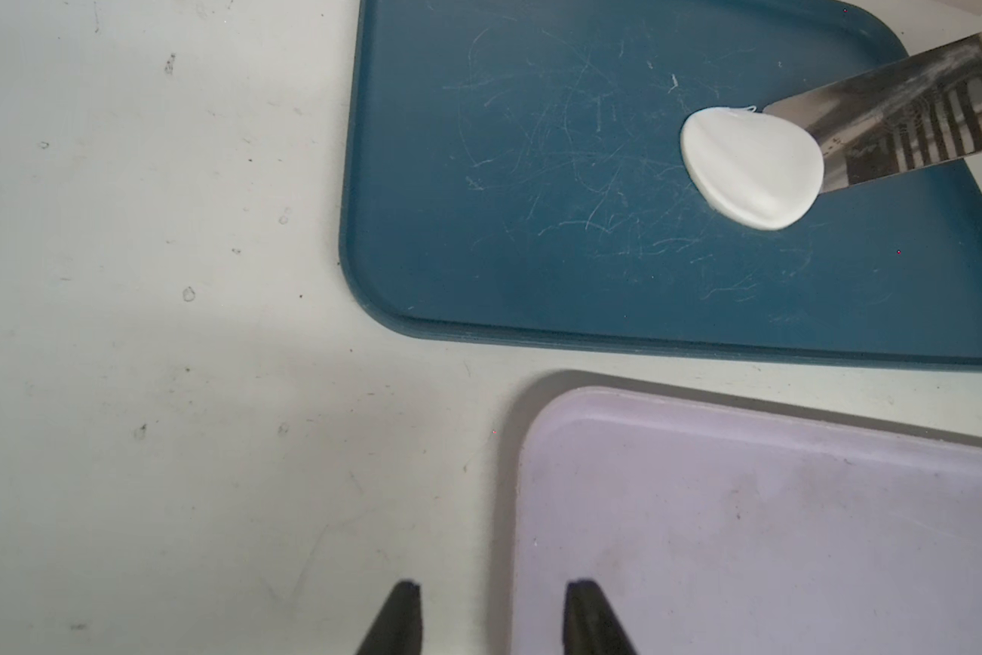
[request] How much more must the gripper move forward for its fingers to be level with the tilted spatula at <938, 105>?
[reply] 21.2 cm
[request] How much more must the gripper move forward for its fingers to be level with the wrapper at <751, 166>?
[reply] 21.3 cm
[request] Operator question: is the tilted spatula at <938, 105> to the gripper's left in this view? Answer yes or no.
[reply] no
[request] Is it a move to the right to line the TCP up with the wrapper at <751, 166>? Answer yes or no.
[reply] yes
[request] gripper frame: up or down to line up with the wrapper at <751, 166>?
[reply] up
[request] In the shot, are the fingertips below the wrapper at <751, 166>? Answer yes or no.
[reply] yes
